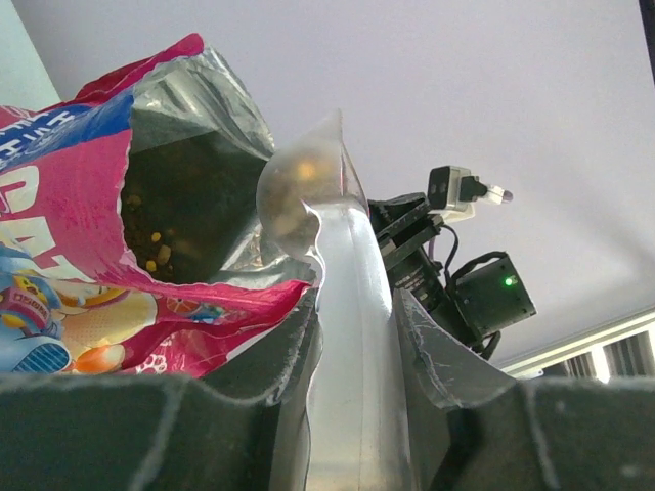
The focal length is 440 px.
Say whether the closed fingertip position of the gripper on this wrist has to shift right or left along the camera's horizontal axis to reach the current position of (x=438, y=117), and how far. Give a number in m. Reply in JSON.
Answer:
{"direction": "right", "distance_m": 0.177}

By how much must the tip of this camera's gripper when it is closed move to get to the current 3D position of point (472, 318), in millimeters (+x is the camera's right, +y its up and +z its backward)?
(112, -43, -216)

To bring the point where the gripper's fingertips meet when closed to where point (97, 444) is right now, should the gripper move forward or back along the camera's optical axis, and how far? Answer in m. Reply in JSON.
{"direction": "back", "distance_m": 0.113}

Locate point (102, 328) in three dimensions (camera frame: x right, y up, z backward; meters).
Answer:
(-0.125, -0.047, -0.259)

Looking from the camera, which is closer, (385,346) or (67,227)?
(385,346)

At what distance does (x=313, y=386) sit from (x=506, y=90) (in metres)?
0.739

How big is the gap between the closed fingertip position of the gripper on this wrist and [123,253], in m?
0.087

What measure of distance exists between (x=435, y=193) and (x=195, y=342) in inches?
9.43

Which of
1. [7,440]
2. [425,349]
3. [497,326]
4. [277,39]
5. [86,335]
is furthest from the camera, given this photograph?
[277,39]

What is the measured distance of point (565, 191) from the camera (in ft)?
2.424

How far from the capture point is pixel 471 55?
2.320 feet

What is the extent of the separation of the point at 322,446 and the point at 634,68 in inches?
33.87

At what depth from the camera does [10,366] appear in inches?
9.89

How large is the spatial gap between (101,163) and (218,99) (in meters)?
0.125

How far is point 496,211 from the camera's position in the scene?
75.3cm

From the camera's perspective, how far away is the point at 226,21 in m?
0.724

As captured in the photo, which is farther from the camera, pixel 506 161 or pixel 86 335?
pixel 506 161

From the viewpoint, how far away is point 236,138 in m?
0.305

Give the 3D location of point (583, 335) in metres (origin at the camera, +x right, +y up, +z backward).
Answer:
(0.487, -0.170, -0.791)

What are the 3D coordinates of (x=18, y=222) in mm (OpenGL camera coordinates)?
(-113, 8, -171)

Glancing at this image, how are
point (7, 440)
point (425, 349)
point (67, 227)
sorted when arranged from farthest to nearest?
point (67, 227), point (425, 349), point (7, 440)

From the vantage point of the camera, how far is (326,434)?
10.0cm

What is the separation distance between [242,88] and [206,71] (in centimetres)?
2.4

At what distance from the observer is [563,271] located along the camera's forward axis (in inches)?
30.25

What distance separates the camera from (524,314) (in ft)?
1.173

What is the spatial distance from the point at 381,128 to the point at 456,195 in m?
0.386

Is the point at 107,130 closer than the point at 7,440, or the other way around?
the point at 7,440
